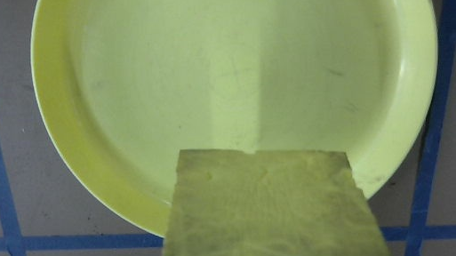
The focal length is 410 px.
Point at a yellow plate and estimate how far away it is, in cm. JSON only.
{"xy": [249, 20], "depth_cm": 19.7}
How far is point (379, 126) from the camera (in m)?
0.211
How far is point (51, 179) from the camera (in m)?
0.226
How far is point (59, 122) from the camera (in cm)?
19.7
